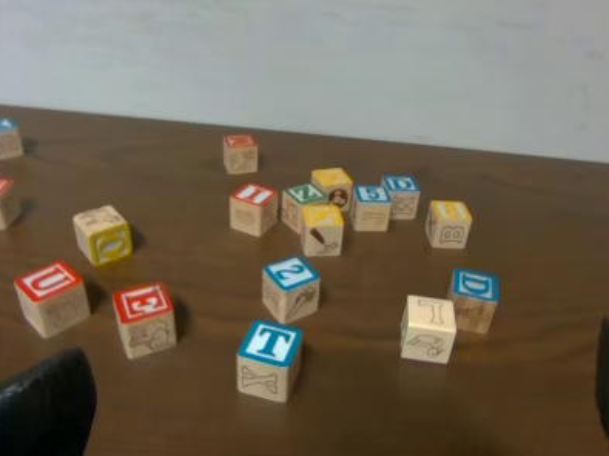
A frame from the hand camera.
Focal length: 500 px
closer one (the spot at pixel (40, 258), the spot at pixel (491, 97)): spot at pixel (40, 258)
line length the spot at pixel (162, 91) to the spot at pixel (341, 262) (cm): 34
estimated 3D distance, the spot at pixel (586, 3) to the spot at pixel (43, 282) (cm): 57
